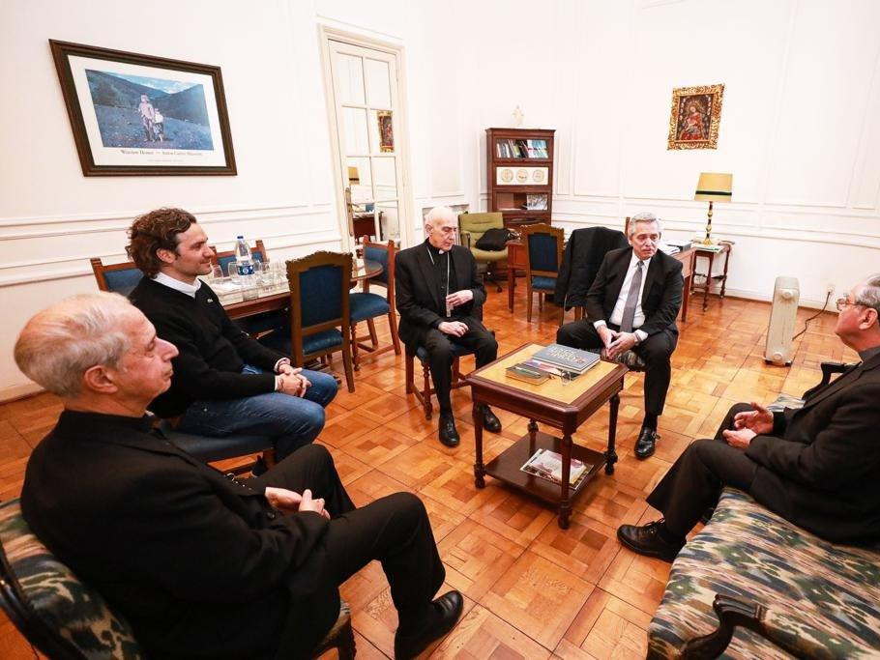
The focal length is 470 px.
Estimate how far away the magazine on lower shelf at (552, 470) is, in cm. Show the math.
Edges: (529, 459), (583, 477)
Real span ≈ 25.7 cm
Span in the image = √((583 − 529)² + (477 − 459)²) = 57 px
Depth = focal length × real span ÷ span in the image = 470 × 25.7 ÷ 57 = 211.9 cm
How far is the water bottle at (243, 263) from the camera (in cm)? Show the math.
Edges: (240, 235), (247, 285)
Real span ≈ 33.0 cm
Span in the image = √((247 − 240)² + (285 − 235)²) = 50 px
Depth = focal length × real span ÷ span in the image = 470 × 33.0 ÷ 50 = 310.2 cm
